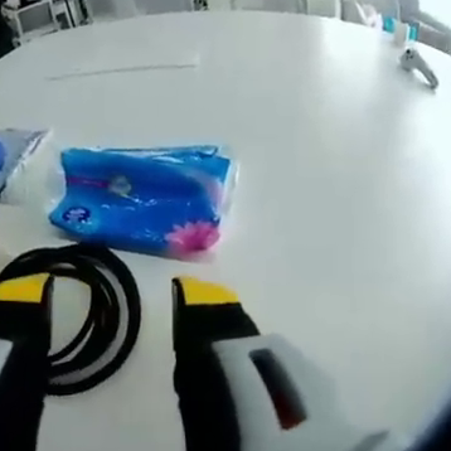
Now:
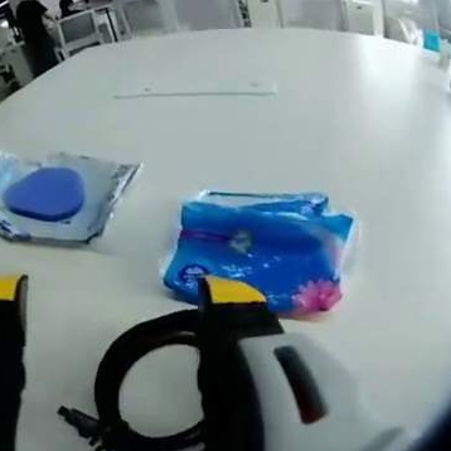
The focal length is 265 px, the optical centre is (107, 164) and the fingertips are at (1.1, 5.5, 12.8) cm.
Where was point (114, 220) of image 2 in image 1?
[17, 175]
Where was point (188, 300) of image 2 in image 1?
[68, 235]
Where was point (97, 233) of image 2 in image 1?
[4, 186]
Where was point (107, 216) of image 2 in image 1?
[12, 171]
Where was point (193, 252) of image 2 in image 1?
[78, 196]
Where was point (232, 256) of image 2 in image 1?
[114, 199]
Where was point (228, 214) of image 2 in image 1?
[103, 158]
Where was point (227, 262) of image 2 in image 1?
[108, 204]
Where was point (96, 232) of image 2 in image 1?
[3, 185]
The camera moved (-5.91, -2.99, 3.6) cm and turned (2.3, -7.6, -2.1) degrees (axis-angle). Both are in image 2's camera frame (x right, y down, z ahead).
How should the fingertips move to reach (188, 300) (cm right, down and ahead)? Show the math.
Same point in image 1: (68, 235)
Lens distortion: too large to triangulate
Depth by eye ≈ 16.2 cm
Right of the camera ≈ 5.7 cm
Down from the camera ≈ 9.6 cm
Offset = (right, down, depth) - fingertips = (5.7, 9.6, 16.2) - (1.1, 5.5, 12.8) = (4.6, 4.1, 3.4) cm
Is that point where the fingertips would close? no
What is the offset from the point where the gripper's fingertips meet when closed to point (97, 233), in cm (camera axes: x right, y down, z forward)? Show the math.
Same point in image 1: (4, 186)
Lens distortion: too large to triangulate
Depth by eye ≈ 21.7 cm
Right of the camera ≈ -0.8 cm
Down from the camera ≈ 5.9 cm
Offset = (right, down, depth) - fingertips = (-0.8, 5.9, 21.7) - (1.1, 5.5, 12.8) = (-1.9, 0.4, 8.9) cm
Is that point where the fingertips would close? no
